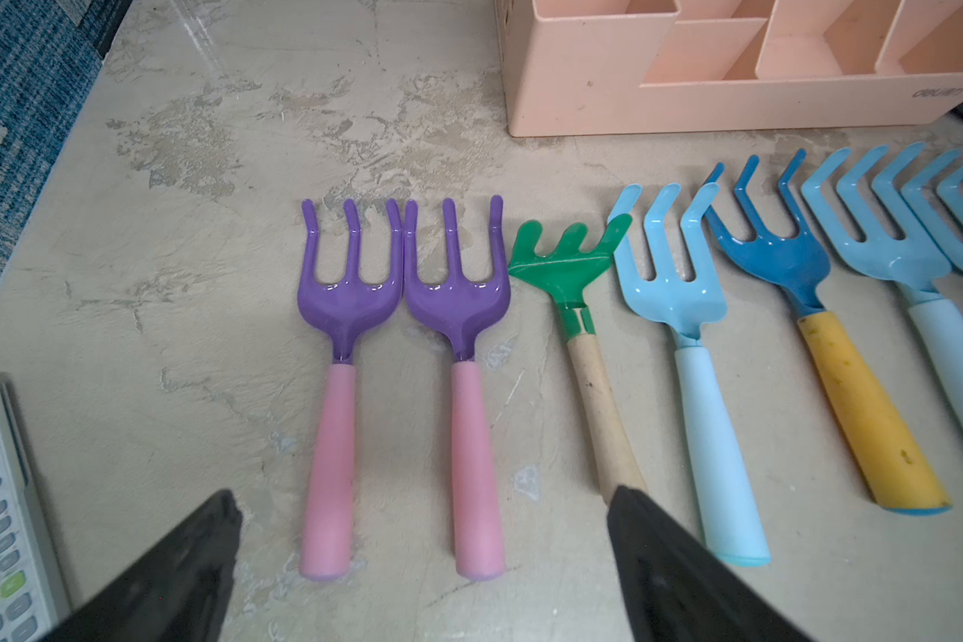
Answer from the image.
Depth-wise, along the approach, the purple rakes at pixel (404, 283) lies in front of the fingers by 18 centimetres.
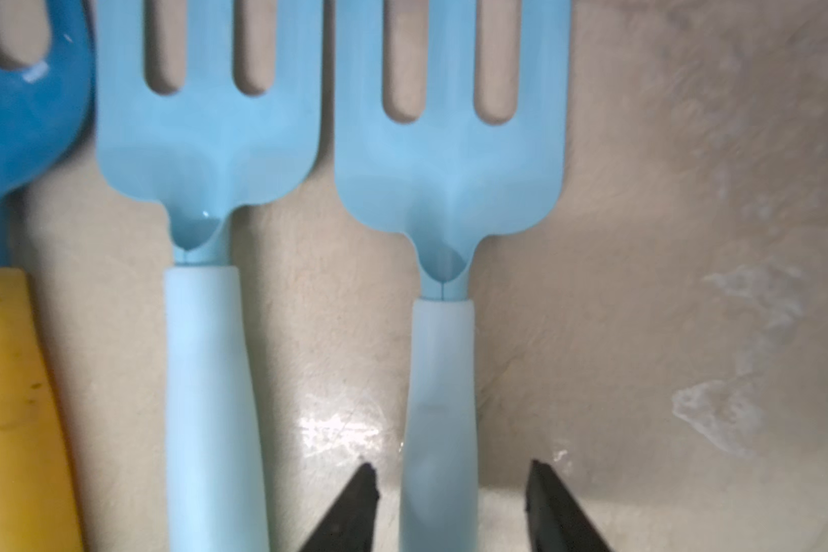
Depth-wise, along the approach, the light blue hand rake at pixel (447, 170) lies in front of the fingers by 4 centimetres.
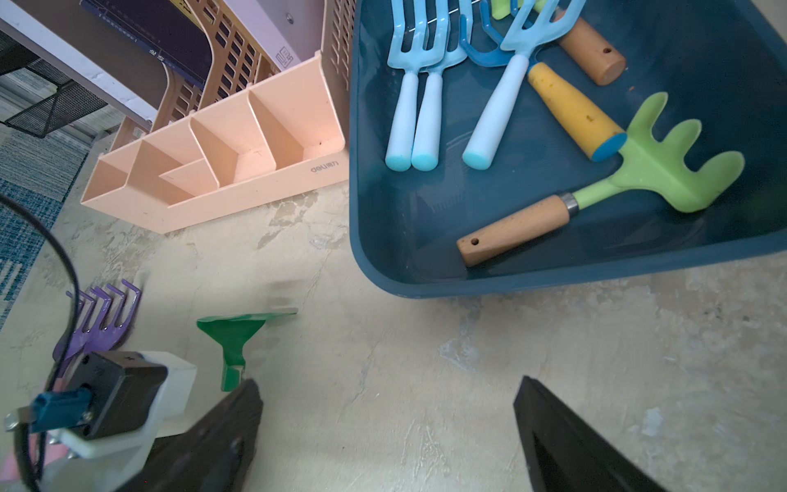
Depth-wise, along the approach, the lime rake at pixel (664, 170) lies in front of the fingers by 13 centimetres.
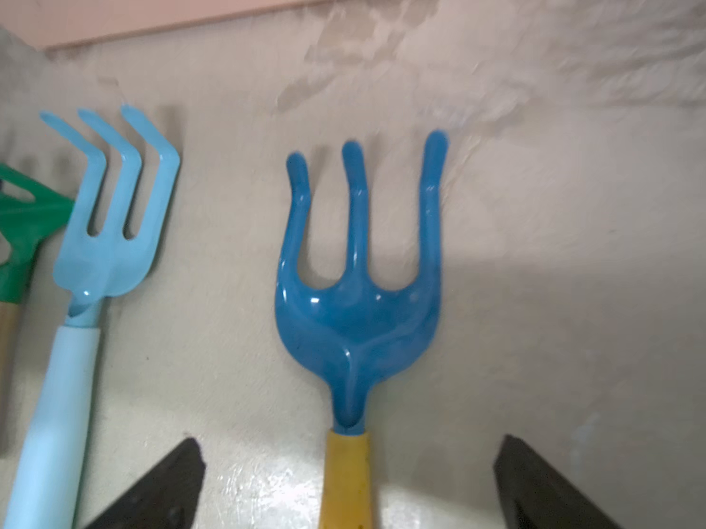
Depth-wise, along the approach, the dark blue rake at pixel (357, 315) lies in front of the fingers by 6 centimetres.
